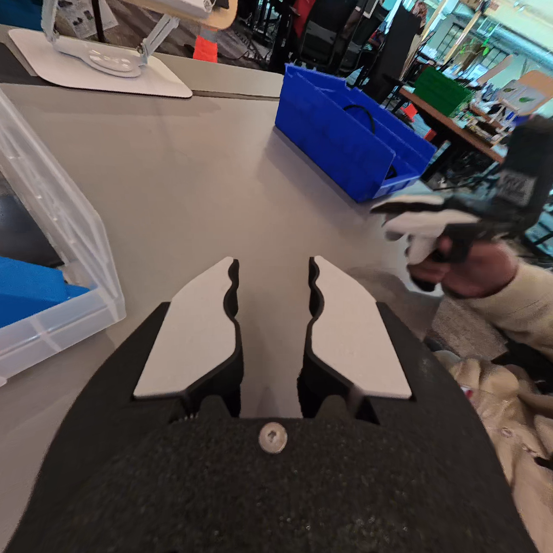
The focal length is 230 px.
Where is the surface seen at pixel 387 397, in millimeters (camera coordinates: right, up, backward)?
(29, -32, -60)

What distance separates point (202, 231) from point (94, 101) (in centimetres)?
27.1

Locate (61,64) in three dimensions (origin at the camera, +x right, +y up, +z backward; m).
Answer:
(-0.322, 0.317, -0.347)

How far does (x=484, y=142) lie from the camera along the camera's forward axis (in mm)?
1291

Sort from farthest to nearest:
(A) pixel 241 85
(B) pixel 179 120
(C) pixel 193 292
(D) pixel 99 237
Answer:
1. (A) pixel 241 85
2. (B) pixel 179 120
3. (D) pixel 99 237
4. (C) pixel 193 292

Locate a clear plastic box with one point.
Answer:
[60, 227]

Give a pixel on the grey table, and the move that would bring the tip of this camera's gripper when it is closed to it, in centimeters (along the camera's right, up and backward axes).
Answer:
[209,185], offset (-9.0, 11.4, -17.4)

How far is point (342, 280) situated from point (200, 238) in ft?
0.650

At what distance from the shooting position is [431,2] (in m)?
4.663

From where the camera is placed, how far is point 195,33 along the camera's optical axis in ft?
9.582

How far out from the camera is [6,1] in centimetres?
118.7

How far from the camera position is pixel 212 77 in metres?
0.540

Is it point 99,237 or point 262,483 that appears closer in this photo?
point 262,483

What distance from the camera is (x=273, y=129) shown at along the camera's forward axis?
1.627ft

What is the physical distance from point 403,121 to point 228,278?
2.608m

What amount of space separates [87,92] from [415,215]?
474 mm

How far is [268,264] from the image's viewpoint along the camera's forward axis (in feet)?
0.898

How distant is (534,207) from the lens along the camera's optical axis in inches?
9.76

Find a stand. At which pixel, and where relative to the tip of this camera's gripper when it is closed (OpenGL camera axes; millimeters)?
(98, 65), offset (-285, 329, -230)

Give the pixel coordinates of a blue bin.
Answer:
(353, 140)
